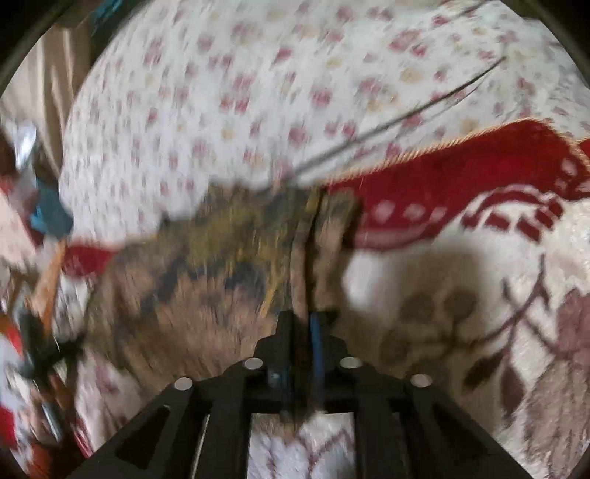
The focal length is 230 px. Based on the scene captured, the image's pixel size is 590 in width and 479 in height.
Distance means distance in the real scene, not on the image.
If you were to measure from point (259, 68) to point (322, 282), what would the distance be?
0.31m

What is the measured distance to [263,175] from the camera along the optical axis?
300 mm

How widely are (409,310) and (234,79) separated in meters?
0.36

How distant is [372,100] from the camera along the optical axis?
214 mm

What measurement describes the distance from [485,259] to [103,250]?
2.527 feet

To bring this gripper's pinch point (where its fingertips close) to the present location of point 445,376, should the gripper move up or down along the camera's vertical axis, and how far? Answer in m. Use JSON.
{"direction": "down", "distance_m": 0.030}

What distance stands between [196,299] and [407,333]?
16.9 centimetres

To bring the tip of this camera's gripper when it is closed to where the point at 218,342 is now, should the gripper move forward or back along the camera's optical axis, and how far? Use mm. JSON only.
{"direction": "forward", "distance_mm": 28}

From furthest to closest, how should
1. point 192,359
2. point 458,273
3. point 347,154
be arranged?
point 347,154 → point 192,359 → point 458,273

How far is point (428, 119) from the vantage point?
0.20 m

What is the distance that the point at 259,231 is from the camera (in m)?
0.21

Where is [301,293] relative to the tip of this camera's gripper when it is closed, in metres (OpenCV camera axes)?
(0.002, -0.016, 0.014)

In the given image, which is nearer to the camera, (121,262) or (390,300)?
(390,300)

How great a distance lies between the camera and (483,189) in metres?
0.16

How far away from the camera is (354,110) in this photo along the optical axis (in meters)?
0.23

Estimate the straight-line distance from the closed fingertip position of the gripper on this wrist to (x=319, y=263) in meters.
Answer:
0.05

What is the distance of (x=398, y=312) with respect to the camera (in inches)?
5.53

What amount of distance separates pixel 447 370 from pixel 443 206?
0.15 metres

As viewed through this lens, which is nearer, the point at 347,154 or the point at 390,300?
the point at 390,300

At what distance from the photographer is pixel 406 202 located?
0.21 m

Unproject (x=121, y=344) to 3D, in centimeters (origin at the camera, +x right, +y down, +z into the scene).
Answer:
(-19.0, 9.1, 18.0)

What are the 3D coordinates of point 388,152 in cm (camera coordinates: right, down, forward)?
(11.4, -13.5, 24.4)

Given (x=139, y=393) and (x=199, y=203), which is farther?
(x=199, y=203)

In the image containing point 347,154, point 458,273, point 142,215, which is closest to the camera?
point 458,273

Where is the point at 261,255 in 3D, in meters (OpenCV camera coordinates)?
(-0.028, -0.004, 0.180)

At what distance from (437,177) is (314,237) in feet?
0.52

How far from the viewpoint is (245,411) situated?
0.06 meters
